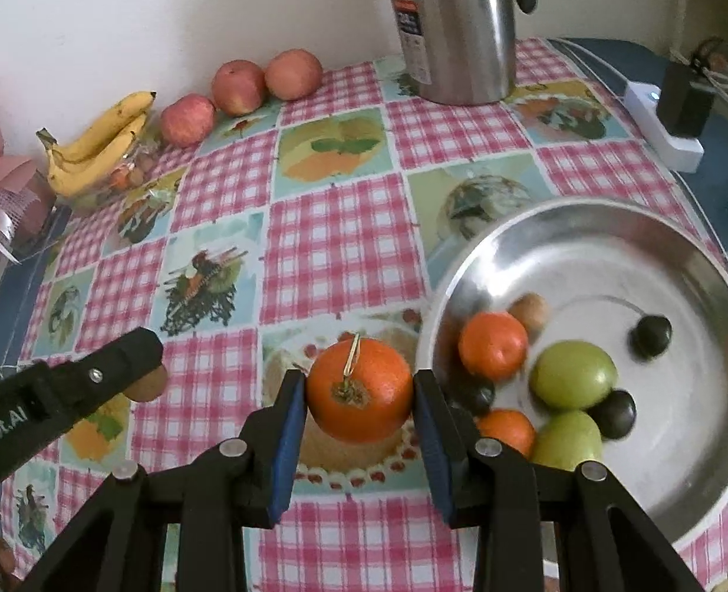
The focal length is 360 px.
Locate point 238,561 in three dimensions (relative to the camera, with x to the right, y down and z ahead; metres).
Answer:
(-0.022, 0.048, 0.050)

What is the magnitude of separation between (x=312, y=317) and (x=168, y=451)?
5.99 inches

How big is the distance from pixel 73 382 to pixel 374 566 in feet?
0.584

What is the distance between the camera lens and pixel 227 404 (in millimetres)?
235

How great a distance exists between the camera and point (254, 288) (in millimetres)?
277

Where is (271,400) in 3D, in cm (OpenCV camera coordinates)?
(-6.2, 7.0, 23.0)

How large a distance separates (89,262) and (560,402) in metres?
0.505

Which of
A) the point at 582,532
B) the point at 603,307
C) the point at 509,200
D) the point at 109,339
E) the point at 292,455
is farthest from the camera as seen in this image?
the point at 109,339

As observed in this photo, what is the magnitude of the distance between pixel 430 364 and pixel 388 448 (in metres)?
0.058

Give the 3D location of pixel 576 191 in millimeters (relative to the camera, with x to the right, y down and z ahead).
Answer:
(173, -83, 247)

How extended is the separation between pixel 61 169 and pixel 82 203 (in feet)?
0.233

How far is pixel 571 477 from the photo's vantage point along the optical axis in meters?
0.071

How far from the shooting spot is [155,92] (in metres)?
0.380

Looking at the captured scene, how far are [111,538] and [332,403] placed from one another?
74 millimetres

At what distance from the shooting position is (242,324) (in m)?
0.263

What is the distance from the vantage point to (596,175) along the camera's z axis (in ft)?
0.817

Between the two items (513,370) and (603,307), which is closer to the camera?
(513,370)

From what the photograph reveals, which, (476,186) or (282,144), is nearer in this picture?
(476,186)

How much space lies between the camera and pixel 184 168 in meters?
0.394

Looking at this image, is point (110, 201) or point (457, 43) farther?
point (110, 201)

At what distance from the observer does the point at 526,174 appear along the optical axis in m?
0.266

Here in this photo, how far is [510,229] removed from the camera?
0.212 metres

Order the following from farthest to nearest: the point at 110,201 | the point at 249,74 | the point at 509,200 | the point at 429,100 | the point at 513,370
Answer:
the point at 110,201 → the point at 249,74 → the point at 429,100 → the point at 509,200 → the point at 513,370
